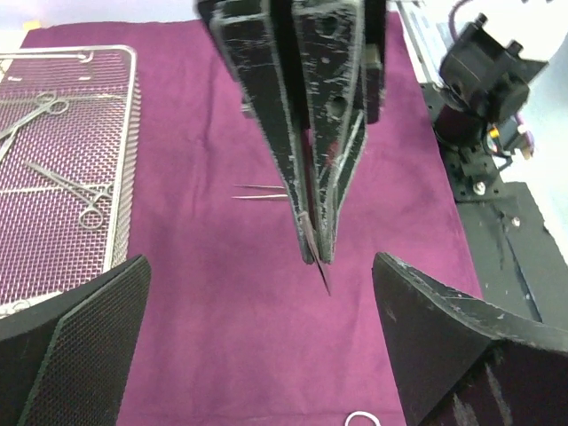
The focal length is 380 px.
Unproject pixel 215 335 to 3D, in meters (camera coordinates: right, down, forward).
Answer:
(-0.066, 0.117, 0.363)

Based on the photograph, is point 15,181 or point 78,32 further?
point 78,32

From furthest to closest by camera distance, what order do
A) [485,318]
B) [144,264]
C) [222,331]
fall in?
[222,331]
[144,264]
[485,318]

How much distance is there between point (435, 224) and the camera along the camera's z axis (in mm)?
443

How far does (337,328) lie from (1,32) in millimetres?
683

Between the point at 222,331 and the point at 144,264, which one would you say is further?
the point at 222,331

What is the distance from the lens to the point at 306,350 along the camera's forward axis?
363mm

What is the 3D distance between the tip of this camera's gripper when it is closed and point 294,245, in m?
0.271

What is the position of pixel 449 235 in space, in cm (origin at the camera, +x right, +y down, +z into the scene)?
(18.3, 2.5, 43.6)

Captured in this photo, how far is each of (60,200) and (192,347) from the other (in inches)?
9.12

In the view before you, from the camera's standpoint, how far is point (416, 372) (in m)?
0.109

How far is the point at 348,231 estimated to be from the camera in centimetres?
43.3

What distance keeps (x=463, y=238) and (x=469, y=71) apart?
177 mm

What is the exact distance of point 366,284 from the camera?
0.403 m

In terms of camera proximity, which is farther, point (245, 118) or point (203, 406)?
point (245, 118)

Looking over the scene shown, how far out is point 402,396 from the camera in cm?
12.0

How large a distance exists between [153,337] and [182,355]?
0.033 metres

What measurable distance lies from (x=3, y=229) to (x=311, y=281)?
342 millimetres

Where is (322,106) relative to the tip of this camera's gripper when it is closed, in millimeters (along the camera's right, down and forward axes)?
(25, -63, 9)

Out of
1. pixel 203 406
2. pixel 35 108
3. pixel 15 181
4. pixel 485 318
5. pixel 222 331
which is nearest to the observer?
pixel 485 318

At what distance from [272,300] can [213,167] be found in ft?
0.592

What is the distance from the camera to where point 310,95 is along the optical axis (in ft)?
0.511

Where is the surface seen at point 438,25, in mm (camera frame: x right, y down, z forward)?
(254, -309, 642)

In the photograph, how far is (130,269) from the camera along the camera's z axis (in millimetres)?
124

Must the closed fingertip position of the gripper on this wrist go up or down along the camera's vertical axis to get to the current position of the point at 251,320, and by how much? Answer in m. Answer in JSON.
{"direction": "down", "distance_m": 0.086}

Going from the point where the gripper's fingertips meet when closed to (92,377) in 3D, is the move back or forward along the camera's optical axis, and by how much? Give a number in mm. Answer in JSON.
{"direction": "back", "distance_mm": 53}

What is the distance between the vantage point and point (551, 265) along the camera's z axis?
1.395 feet
